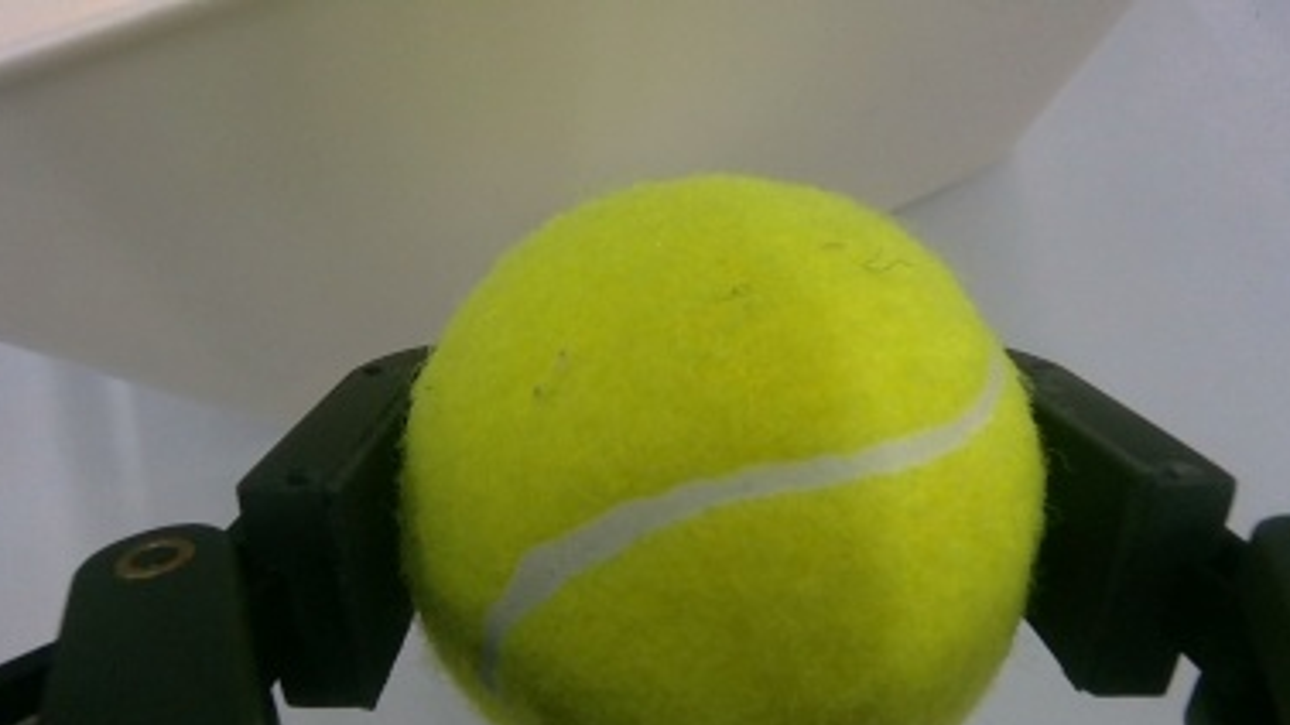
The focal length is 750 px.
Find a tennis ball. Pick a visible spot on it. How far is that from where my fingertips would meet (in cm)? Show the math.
Where the fingertips would meet: at (703, 467), depth: about 11.2 cm
Tennis ball: at (723, 483), depth: about 6.4 cm
Ahead = object depth - fingertip depth = 6.4 - 11.2 = -4.8 cm
Right of the fingertips: about -0.2 cm
Down from the fingertips: about -0.2 cm
Distance = sqrt(ahead^2 + right^2 + down^2) = sqrt((-4.8)^2 + (-0.2)^2 + (-0.2)^2) = 4.8 cm
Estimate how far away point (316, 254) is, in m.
0.120
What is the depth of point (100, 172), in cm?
8.5
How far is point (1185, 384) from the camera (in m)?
0.199
